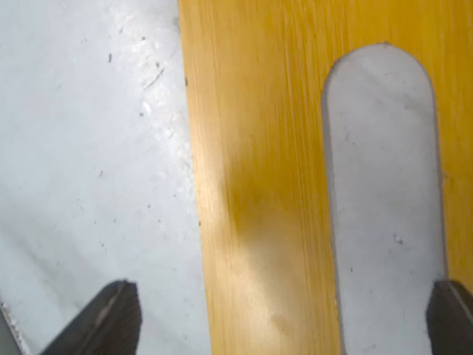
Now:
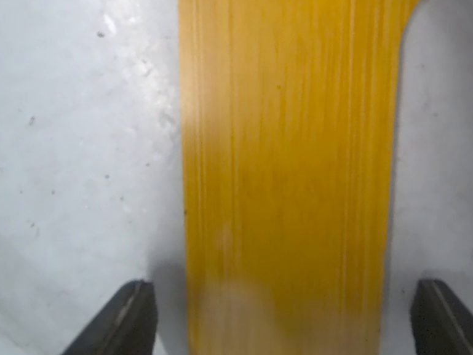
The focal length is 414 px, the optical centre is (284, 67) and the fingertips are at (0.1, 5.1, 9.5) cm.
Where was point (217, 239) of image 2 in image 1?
[221, 239]
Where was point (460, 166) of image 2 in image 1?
[375, 176]
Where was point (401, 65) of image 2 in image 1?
[325, 113]
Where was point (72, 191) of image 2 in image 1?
[127, 218]
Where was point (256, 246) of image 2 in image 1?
[246, 243]
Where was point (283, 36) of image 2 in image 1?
[250, 103]
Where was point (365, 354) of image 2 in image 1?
[329, 316]
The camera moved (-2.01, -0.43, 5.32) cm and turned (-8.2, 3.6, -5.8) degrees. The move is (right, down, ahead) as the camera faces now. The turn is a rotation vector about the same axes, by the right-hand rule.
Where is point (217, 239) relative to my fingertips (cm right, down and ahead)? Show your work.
In image 1: (221, 239)
Lens distortion: small
Corrected for the turn = (221, 239) rotated by (8.2, -3.6, 5.8) degrees = (184, 167)
Parallax in y = 167 - 239 = -72 px
Pixels from centre = 167 - 67 = 100 px
Depth = (focal length * move down - pixels from centre * move ahead) / parallax = (414 * (-0.43) - 100 * 5.32) / (-72) = (-178.02 - 532) / (-72) = -710.02 / (-72) = 9.9 cm
Right of the camera ~ -1.6 cm
Down from the camera ~ 3.8 cm
From the fingertips = (right, down, depth) - fingertips = (-1.6, 3.8, 9.9) - (0.1, 5.1, 9.5) = (-1.7, -1.3, 0.4) cm
Would the fingertips close on that exact spot? maybe
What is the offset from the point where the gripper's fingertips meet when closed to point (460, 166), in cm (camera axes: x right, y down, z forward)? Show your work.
In image 1: (375, 176)
Lens distortion: small
Corrected for the turn = (375, 176) rotated by (8.2, -3.6, 5.8) degrees = (338, 121)
Parallax in x = 338 - 460 = -122 px
Pixels from centre = 338 - 284 = 54 px
Depth = (focal length * move right - pixels from centre * move ahead) / parallax = (414 * (-2.01) - 54 * 5.32) / (-122) = (-832.14 - 287.28) / (-122) = -1119.42 / (-122) = 9.2 cm
Right of the camera ~ 3.9 cm
Down from the camera ~ 2.0 cm
From the fingertips = (right, down, depth) - fingertips = (3.9, 2.0, 9.2) - (0.1, 5.1, 9.5) = (3.8, -3.1, -0.3) cm
Would the fingertips close on that exact spot? no
